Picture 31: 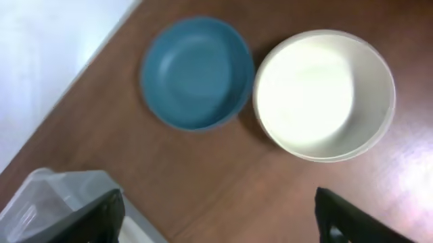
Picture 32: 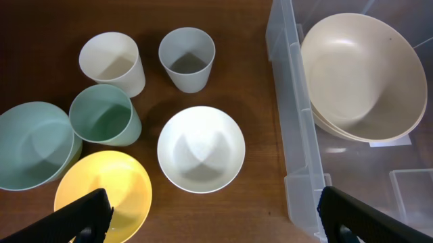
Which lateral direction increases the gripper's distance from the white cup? right
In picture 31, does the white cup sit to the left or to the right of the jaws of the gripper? right
